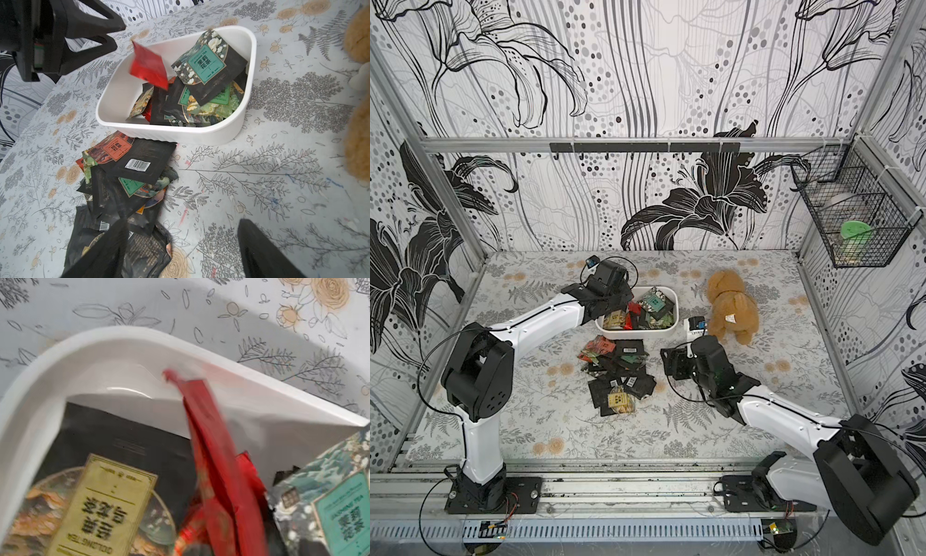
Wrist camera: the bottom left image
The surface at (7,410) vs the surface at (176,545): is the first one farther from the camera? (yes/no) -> no
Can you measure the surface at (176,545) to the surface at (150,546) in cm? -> The distance separating the surface at (176,545) and the surface at (150,546) is roughly 1.2 cm.
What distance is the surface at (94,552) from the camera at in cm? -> The surface at (94,552) sits 18.4 cm from the camera.
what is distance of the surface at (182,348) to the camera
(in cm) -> The surface at (182,348) sits 16.0 cm from the camera.
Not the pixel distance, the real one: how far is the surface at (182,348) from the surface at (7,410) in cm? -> The surface at (7,410) lies at a distance from the surface at (182,348) of about 7.0 cm.
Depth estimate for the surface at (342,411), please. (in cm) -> The camera is separated from the surface at (342,411) by 18.7 cm.
